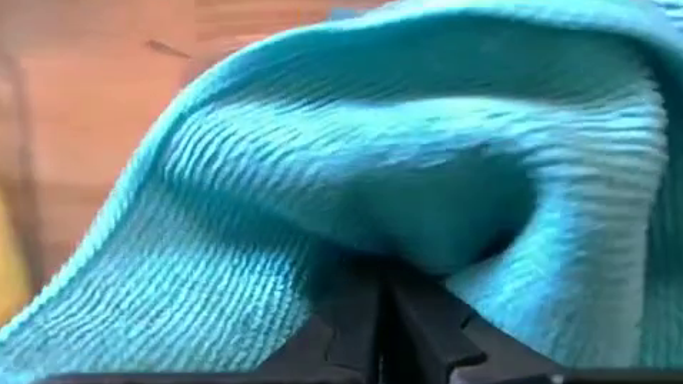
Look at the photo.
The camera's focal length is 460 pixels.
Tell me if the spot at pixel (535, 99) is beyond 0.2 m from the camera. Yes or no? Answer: No
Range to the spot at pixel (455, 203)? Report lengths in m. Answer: Maybe 0.094 m.
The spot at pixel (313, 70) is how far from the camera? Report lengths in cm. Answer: Looks like 10.1 cm.
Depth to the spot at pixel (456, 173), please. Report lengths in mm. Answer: About 91 mm.
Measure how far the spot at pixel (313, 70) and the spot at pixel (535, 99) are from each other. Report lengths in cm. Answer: My estimate is 4.7 cm.
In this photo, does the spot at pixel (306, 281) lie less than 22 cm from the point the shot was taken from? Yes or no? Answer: Yes
